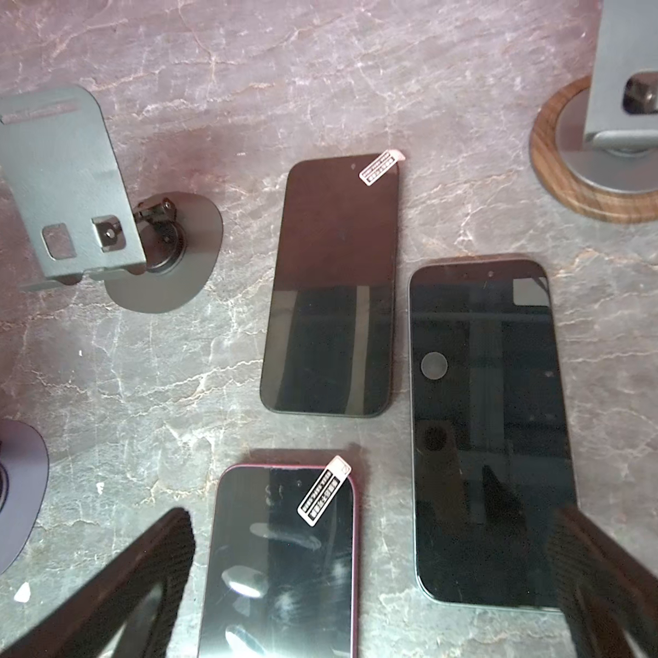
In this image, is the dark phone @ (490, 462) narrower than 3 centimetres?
Nope.
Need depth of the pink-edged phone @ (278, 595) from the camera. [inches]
6.5 inches.
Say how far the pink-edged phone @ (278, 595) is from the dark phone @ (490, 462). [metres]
0.110 metres.
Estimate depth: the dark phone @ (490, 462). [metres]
0.168 metres.
